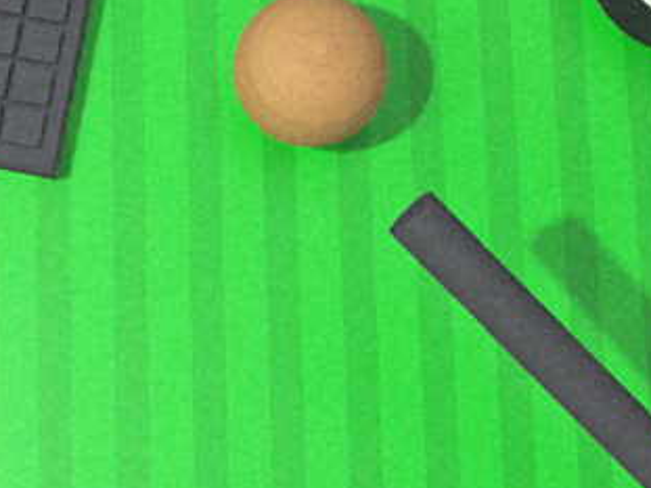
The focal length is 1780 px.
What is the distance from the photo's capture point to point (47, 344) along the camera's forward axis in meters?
0.76

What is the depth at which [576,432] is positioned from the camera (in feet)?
2.58

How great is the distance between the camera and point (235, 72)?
75.5 cm

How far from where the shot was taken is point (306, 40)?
732 mm

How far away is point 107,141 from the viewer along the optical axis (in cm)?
78.2

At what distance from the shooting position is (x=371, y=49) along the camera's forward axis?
0.74 meters

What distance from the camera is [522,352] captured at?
657mm

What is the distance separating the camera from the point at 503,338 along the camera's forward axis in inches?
25.85

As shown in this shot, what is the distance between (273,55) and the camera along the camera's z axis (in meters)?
0.73
